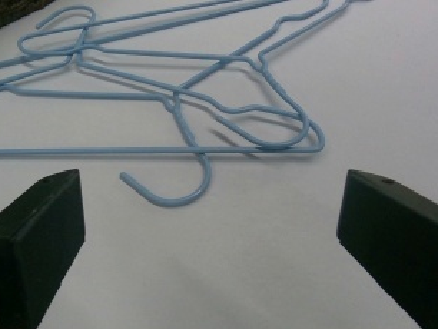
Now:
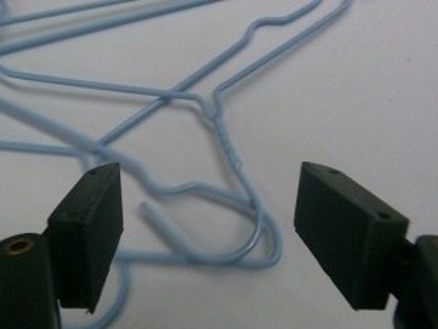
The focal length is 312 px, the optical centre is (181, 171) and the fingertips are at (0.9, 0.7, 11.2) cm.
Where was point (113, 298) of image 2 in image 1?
[200, 180]
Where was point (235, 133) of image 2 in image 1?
[277, 78]
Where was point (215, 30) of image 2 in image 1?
[251, 24]
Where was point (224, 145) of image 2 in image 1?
[271, 83]
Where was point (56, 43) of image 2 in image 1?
[136, 35]
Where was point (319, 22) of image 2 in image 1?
[328, 14]
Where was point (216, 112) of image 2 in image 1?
[262, 65]
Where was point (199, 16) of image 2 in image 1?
[238, 17]
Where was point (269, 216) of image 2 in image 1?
[313, 122]
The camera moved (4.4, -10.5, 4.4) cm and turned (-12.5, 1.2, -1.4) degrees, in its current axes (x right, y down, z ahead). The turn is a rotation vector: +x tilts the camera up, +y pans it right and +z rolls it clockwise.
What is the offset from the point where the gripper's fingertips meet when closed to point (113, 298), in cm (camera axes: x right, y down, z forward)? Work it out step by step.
Same point in image 1: (200, 180)
Lens distortion: small
With the camera's turn undone = (200, 180) rotated by (12.5, -1.2, 1.4) degrees = (194, 112)
Parallax in y = 112 - 298 = -186 px
Pixels from centre = 112 - 171 = -59 px
Depth = (focal length · move down - pixels from centre · move ahead) / parallax = (312 · (-10.5) - (-59) · 4.4) / (-186) = (-3276 - (-259.6)) / (-186) = -3016.4 / (-186) = 16.2 cm
Right of the camera = (x - centre x) · depth / focal length = (113 - 181) · 16.2 / 312 = -3.5 cm
Down from the camera = (y - centre y) · depth / focal length = (298 - 171) · 16.2 / 312 = 6.6 cm
Offset = (right, down, depth) - fingertips = (-3.5, 6.6, 16.2) - (0.9, 0.7, 11.2) = (-4.4, 5.9, 5.0) cm
Between the fingers? no
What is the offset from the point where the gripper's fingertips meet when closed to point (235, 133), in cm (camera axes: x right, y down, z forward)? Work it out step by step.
Same point in image 1: (277, 78)
Lens distortion: small
With the camera's turn undone = (277, 78) rotated by (12.5, -1.2, 1.4) degrees = (282, 1)
Parallax in y = 1 - 133 = -132 px
Pixels from centre = 1 - 171 = -170 px
Depth = (focal length · move down - pixels from centre · move ahead) / parallax = (312 · (-10.5) - (-170) · 4.4) / (-132) = (-3276 - (-748)) / (-132) = -2528 / (-132) = 19.2 cm
Right of the camera = (x - centre x) · depth / focal length = (235 - 181) · 19.2 / 312 = 3.3 cm
Down from the camera = (y - centre y) · depth / focal length = (133 - 171) · 19.2 / 312 = -2.3 cm
Offset = (right, down, depth) - fingertips = (3.3, -2.3, 19.2) - (0.9, 0.7, 11.2) = (2.4, -3.0, 8.0) cm
Between the fingers? no
